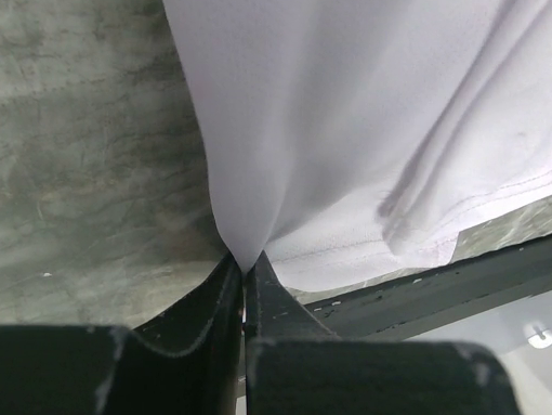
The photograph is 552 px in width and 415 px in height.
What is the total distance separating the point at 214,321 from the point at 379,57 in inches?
2.69

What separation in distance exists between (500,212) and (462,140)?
0.075 metres

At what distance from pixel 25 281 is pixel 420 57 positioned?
0.122 metres

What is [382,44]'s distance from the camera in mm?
94

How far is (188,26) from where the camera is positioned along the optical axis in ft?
0.249

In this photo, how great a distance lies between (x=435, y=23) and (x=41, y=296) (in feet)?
0.434

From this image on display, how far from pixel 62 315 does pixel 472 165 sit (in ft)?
0.492

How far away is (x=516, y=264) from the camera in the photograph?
0.947 feet

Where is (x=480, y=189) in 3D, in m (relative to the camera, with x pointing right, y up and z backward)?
(0.078, 0.007, -0.163)

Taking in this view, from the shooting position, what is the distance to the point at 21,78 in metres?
0.073

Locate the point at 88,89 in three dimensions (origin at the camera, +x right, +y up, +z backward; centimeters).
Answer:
(-3.6, 2.3, -7.9)

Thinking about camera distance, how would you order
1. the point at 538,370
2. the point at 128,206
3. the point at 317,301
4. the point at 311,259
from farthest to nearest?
the point at 538,370 > the point at 317,301 > the point at 311,259 > the point at 128,206

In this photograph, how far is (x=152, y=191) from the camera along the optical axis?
108 mm

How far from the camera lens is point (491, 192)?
170 millimetres

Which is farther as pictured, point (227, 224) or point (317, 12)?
point (227, 224)

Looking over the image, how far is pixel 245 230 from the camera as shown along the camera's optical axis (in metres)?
0.130

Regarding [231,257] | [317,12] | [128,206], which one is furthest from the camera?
[231,257]

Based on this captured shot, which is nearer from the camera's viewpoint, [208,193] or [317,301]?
[208,193]

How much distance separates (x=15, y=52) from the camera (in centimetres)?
6.9

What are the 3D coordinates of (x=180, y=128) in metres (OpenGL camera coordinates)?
(-0.022, 0.018, -0.095)

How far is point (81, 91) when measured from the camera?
0.079m

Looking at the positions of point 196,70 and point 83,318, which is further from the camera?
point 83,318
